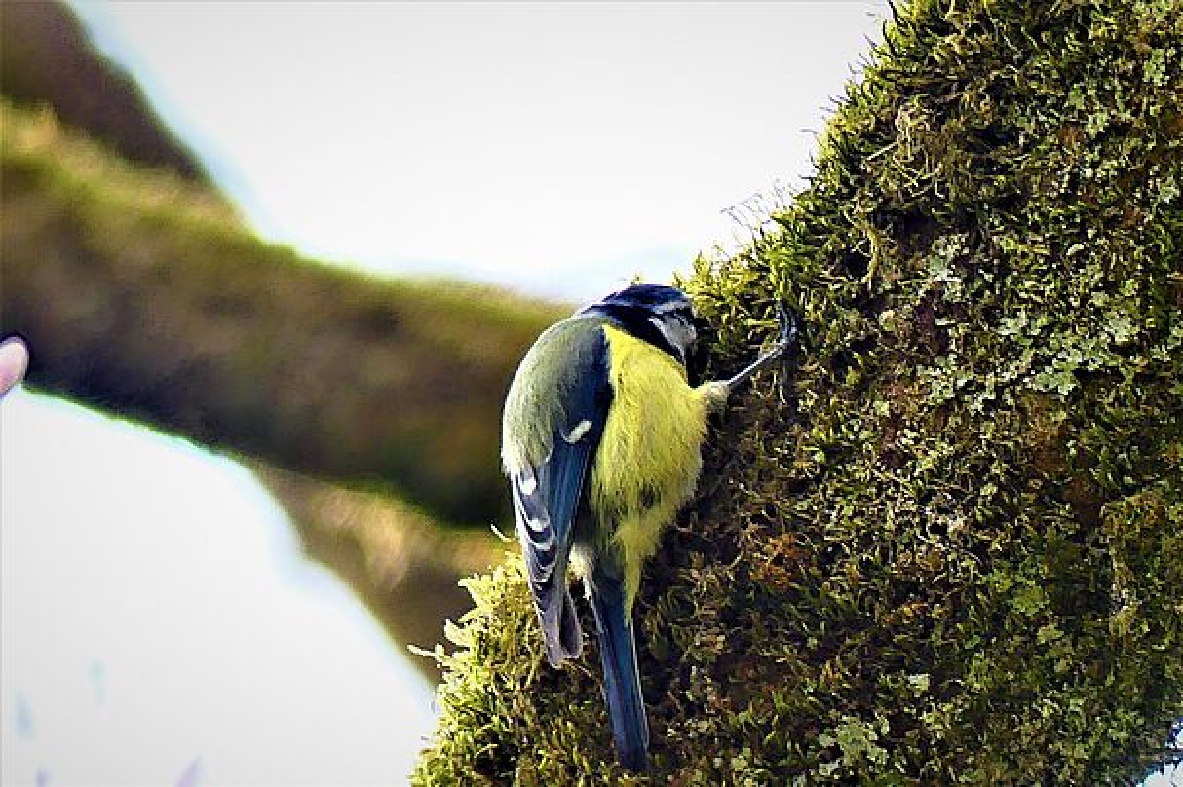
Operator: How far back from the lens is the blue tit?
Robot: Approximately 16.9 inches.
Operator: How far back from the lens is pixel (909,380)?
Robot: Approximately 14.2 inches.
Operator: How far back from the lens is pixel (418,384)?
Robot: Approximately 17.7 inches.
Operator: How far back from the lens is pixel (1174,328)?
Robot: Approximately 13.6 inches.
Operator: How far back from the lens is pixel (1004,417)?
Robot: Approximately 13.9 inches.
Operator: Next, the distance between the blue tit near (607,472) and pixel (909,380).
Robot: Approximately 3.5 inches.
